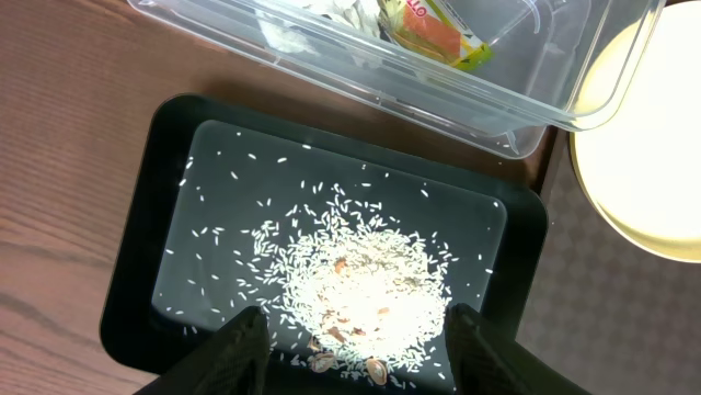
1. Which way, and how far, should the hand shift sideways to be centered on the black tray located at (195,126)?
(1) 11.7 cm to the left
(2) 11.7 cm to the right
1
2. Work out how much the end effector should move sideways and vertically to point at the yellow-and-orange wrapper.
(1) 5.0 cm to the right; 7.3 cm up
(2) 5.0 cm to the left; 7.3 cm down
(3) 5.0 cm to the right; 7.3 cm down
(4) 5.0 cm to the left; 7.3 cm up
1
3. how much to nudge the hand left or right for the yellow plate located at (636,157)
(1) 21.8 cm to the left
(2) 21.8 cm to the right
2
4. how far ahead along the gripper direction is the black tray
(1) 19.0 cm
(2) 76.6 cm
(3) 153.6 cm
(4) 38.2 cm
1
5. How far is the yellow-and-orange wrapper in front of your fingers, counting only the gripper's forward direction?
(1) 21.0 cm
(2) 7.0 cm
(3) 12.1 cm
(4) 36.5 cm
1
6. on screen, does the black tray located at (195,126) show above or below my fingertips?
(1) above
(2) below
1
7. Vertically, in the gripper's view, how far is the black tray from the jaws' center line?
0.3 cm up.
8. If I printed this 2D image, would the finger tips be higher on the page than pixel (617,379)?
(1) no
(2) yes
2
